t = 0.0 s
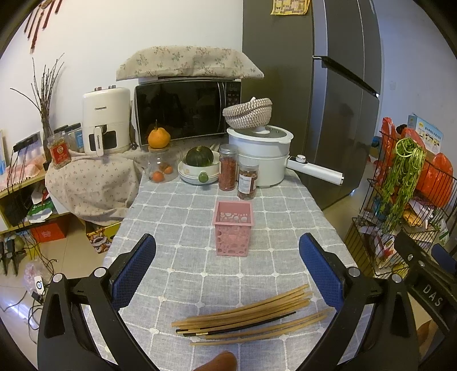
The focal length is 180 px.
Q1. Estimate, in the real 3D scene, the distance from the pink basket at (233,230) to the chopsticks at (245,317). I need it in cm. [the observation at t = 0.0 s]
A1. 16.8 cm

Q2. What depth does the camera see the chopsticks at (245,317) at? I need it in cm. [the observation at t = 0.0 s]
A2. 23.9 cm

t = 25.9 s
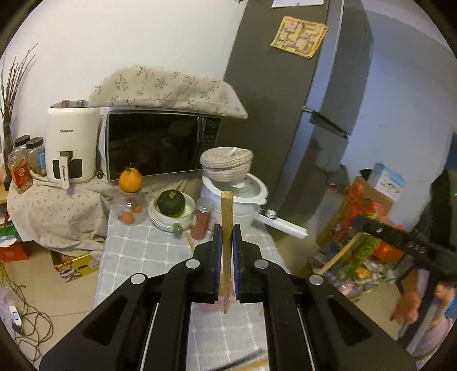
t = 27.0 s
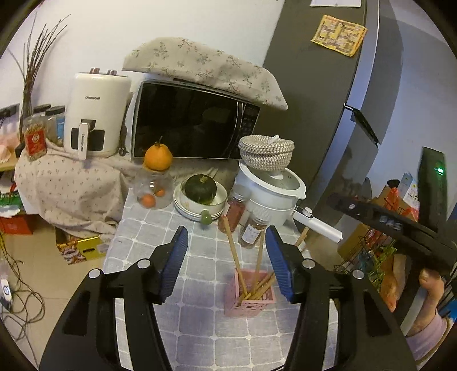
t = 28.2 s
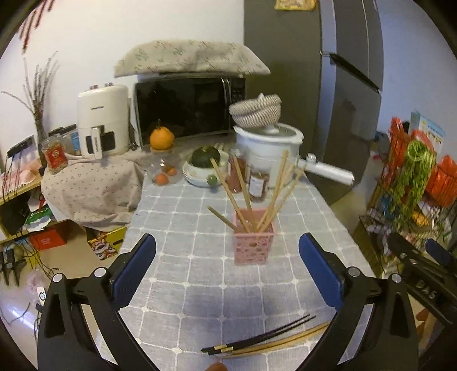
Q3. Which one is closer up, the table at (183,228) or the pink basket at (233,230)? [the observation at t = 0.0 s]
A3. the pink basket

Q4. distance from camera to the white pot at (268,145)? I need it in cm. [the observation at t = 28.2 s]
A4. 49.3 cm

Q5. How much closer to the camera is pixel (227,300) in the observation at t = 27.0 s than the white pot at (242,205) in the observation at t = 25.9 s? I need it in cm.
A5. 24.3 cm

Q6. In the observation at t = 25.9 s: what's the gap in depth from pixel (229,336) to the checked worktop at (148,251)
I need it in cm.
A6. 16.5 cm

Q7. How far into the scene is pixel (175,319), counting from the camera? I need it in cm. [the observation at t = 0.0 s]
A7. 23.2 cm

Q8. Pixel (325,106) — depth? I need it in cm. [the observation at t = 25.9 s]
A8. 56.4 cm

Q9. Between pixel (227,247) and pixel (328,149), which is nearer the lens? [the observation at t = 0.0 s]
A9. pixel (227,247)

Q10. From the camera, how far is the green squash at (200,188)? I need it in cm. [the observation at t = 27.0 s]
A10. 52.3 cm

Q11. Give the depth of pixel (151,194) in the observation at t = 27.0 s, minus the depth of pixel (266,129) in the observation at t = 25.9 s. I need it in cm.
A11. -23.9 cm

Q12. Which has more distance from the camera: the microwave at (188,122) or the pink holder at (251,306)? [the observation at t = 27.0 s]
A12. the microwave

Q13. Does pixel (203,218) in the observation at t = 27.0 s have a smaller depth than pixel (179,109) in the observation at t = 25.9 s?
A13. yes

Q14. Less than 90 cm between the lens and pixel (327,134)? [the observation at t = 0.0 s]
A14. yes

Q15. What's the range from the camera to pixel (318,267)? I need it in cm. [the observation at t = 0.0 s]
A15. 8.1 cm

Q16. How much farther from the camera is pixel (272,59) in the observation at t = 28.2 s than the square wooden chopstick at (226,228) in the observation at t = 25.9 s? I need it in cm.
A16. 57.0 cm

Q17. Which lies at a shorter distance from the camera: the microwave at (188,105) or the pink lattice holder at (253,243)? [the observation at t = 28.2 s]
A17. the pink lattice holder

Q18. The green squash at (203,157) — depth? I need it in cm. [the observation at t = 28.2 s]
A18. 57.2 cm

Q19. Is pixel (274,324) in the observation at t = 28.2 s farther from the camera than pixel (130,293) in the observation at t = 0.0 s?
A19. yes

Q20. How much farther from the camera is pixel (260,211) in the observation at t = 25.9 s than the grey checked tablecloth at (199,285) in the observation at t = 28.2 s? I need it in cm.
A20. 34.1 cm

